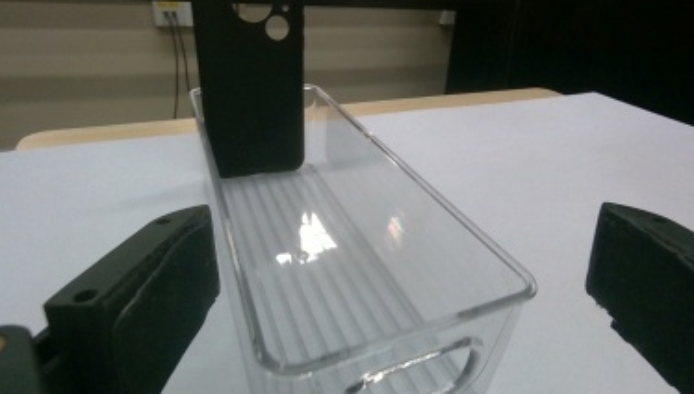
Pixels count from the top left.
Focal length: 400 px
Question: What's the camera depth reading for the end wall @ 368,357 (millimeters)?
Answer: Maybe 124 mm.

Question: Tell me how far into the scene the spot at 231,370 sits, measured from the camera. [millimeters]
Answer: Roughly 200 mm from the viewpoint.

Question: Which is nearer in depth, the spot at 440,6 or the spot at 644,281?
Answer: I'd say the spot at 644,281.

